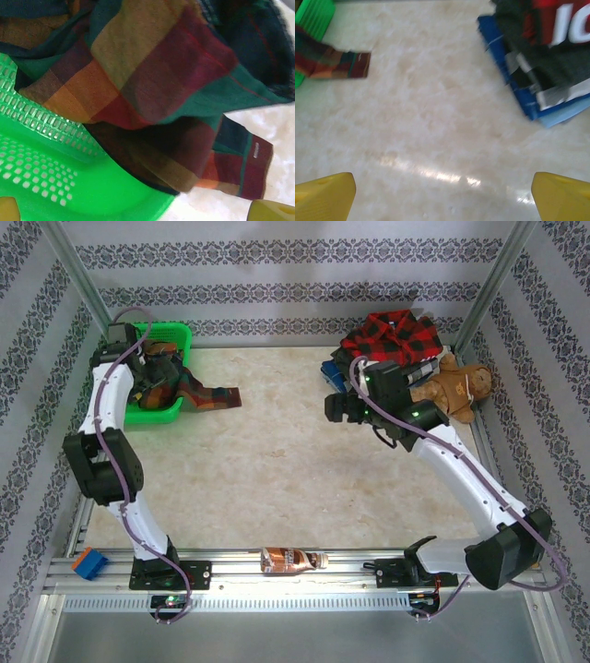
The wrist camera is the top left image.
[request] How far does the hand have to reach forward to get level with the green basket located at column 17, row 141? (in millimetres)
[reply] 122 mm
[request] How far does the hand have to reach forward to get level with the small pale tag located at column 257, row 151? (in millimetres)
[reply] 183 mm
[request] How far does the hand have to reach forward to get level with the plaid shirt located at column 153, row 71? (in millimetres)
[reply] 58 mm
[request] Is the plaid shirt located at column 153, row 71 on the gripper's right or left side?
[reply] right
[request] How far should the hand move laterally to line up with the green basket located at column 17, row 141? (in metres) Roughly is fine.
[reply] left: 0.11 m
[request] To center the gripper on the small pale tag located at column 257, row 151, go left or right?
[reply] right
